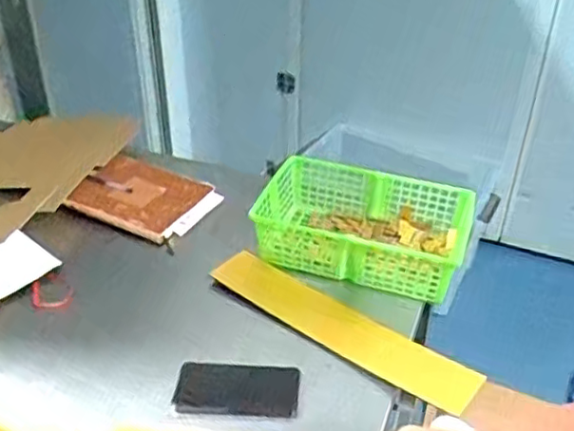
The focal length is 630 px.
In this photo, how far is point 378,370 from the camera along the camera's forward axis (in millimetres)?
832

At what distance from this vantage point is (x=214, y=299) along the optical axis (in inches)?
37.97

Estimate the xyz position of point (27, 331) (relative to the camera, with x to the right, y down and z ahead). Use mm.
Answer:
(-378, 169, 926)

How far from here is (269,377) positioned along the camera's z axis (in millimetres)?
828

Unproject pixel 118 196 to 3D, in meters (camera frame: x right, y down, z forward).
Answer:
(-0.303, -0.035, 1.136)

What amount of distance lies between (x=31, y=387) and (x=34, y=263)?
26.7 centimetres

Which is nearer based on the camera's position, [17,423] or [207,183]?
[17,423]

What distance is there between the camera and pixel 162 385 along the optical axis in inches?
33.31

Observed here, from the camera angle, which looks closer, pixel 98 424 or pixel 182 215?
pixel 98 424

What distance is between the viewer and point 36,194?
117.0 cm

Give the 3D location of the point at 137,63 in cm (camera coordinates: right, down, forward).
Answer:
(-53.2, -54.3, 223.6)

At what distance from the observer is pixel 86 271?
1019mm

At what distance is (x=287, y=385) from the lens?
82.1cm

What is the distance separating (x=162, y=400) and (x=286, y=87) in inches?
58.44

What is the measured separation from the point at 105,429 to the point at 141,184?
49.9 centimetres

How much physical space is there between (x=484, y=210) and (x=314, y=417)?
1273mm

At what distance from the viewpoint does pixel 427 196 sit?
1.056 metres

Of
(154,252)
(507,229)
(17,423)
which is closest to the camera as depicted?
(17,423)

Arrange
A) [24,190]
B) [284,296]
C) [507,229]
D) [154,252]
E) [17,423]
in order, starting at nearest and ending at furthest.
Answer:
1. [17,423]
2. [284,296]
3. [154,252]
4. [24,190]
5. [507,229]

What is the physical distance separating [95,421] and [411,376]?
16.00 inches

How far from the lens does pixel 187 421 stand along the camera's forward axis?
2.560ft

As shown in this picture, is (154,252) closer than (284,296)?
No

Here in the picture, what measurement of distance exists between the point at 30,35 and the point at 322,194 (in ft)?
5.373
